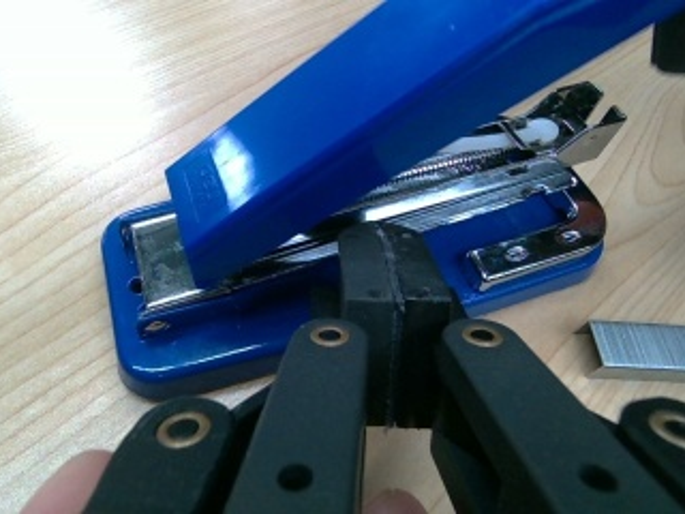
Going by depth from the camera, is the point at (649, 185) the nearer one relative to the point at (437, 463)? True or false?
false
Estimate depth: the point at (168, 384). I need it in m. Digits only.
0.097
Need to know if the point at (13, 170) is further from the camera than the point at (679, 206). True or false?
false
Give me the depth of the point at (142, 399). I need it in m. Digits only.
0.101
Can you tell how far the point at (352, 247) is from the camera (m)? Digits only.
0.090
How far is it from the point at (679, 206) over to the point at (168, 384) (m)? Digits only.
0.170
